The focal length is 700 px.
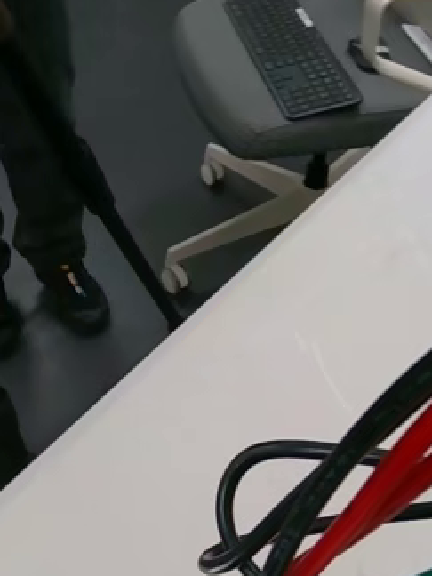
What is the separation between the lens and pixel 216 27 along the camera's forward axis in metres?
1.313

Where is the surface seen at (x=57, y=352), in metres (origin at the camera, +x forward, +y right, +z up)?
(1.426, -0.324, -0.136)

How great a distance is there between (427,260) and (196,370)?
207mm

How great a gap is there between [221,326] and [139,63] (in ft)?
6.262

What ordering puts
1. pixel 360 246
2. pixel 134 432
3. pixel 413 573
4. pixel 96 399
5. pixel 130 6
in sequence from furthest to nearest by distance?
pixel 130 6 > pixel 96 399 > pixel 360 246 > pixel 134 432 > pixel 413 573

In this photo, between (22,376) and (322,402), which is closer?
(322,402)

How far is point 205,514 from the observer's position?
392 mm

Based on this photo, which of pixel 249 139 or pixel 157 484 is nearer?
pixel 157 484

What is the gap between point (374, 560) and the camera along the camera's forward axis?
37.2cm

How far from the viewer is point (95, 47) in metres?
2.332

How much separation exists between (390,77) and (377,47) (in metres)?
0.050

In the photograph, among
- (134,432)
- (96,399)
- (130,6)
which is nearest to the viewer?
(134,432)

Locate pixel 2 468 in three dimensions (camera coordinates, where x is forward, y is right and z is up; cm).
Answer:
(64.6, -20.4, -17.3)

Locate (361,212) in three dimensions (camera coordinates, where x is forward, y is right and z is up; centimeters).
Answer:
(59.2, 12.0, 6.0)

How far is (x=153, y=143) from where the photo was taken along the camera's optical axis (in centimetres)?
194.2

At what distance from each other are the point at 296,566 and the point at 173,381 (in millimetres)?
384

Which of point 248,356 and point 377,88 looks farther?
point 377,88

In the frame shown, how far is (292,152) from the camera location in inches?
44.55

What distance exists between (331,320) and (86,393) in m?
0.933

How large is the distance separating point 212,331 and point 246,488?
0.422ft

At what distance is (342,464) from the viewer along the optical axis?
7.8cm

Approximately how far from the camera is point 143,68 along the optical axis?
223.1 cm

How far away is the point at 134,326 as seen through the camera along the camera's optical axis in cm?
148.5
